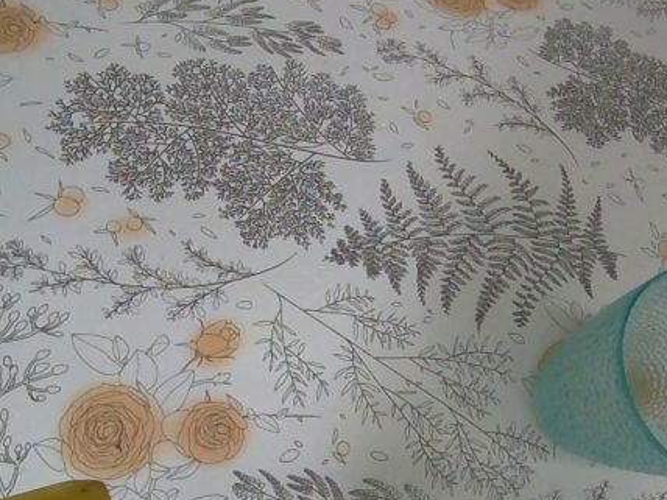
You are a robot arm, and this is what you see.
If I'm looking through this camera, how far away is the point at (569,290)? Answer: 0.31 metres.
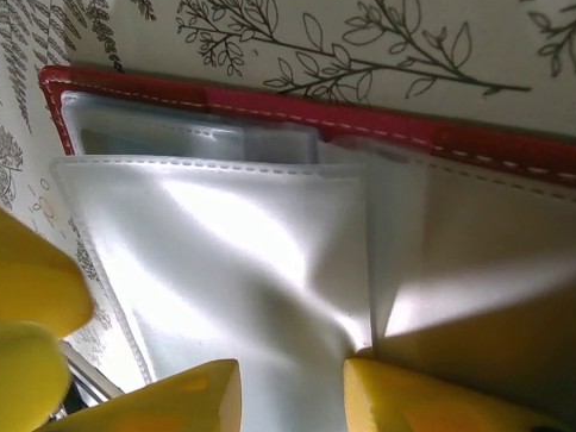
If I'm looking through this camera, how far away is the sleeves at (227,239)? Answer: 0.09 metres.
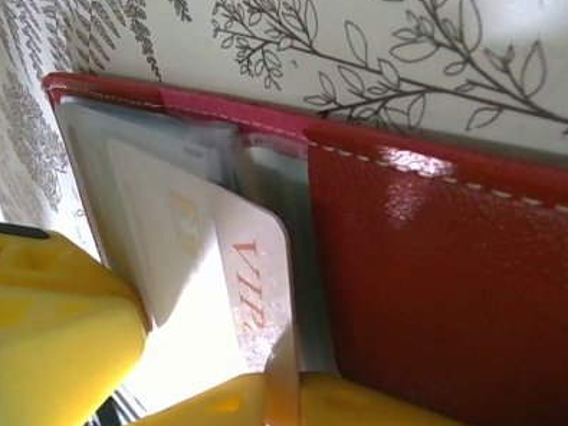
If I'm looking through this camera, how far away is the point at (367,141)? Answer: 0.07 metres.
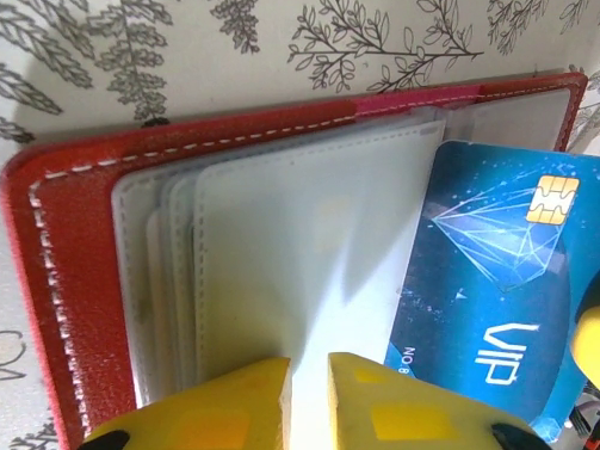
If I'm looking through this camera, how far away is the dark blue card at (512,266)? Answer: 0.11 metres.
